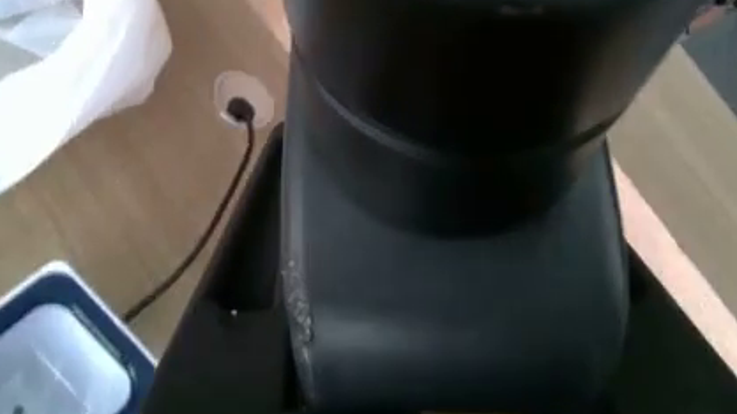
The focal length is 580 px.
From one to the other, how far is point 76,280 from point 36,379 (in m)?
0.05

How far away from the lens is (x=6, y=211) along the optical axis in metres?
0.34

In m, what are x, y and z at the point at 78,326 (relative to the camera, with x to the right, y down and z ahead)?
(-0.150, 0.062, 0.298)

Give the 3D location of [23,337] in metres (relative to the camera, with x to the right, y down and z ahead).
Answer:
(-0.170, 0.064, 0.283)

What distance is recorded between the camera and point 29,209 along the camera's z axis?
345 millimetres

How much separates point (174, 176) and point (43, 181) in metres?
0.09

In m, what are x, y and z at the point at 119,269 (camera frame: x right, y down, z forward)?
(-0.159, 0.040, 0.365)

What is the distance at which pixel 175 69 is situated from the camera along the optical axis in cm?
44.1

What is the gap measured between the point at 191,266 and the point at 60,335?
112 mm

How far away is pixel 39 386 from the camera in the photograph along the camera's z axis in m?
0.28

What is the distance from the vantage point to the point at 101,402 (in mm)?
297

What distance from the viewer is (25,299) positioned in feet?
0.94

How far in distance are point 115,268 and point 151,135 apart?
0.10 m

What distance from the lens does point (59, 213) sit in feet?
1.16

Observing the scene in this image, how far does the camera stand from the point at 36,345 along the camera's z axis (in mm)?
285

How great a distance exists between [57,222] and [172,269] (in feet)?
0.26

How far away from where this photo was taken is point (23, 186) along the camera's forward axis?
0.35m
